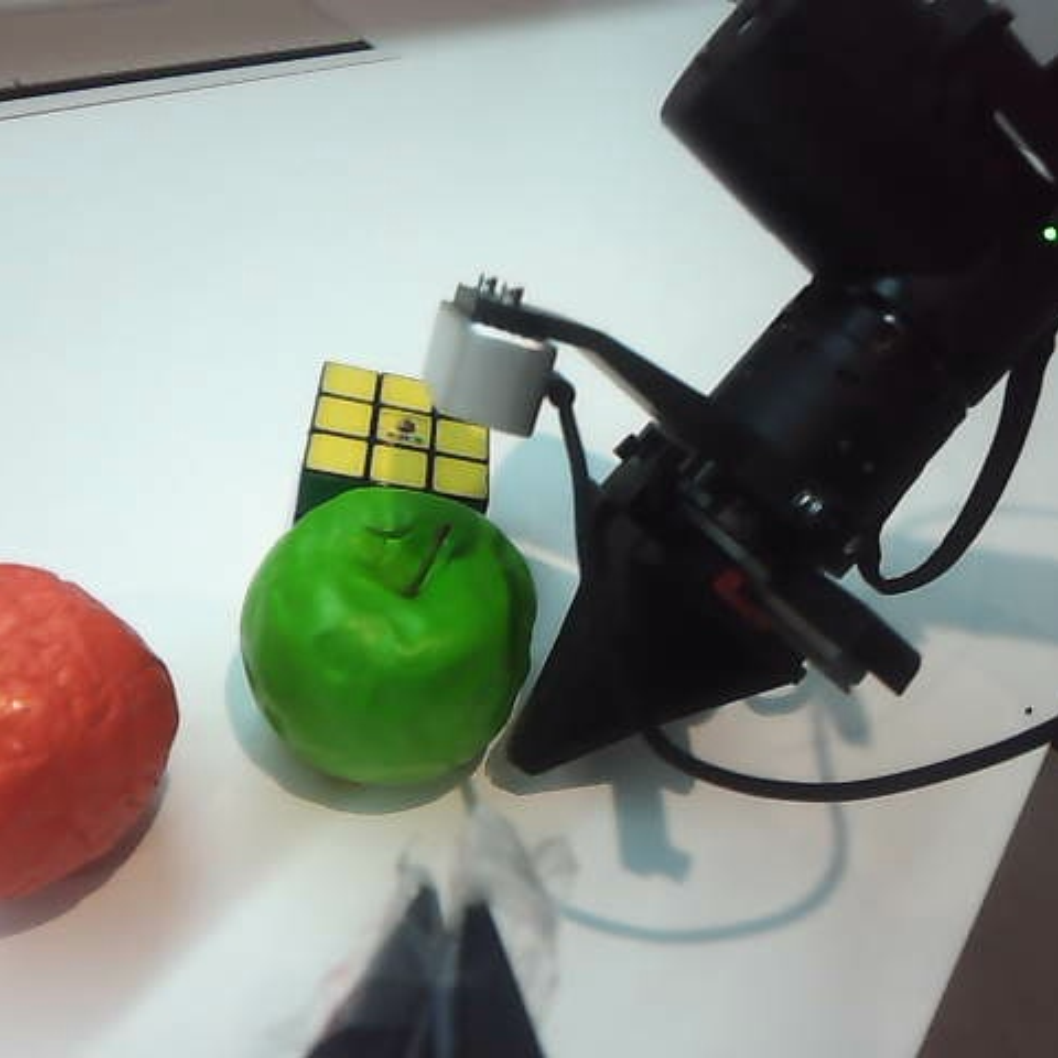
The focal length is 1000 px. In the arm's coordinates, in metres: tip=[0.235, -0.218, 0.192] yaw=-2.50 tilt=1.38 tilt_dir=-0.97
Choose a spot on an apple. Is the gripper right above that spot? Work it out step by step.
Apple: pixel (389, 607)
Spot straight below the gripper: below the picture
Offset right in the picture ≈ -0.013 m
Offset up in the picture ≈ 0.131 m
Picture right, in the arm's axes = (cos(yaw), sin(yaw)) = (cos(-2.50), sin(-2.50)) = (-0.801, -0.598)
Picture up, in the arm's axes = (-sin(yaw), cos(yaw)) = (0.598, -0.801)
Move = offset right × picture right + offset up × picture up = -0.013 × (-0.801, -0.598) + 0.131 × (0.598, -0.801) = (0.089, -0.097) m
New position = tip + move = (0.235, -0.218) + (0.089, -0.097) = (0.324, -0.315) m
Distance to move = √(0.089² + (-0.097)²) = 0.132 m
Lined up (within 0.02 m)? 0.132 ≥ 0.02, so no
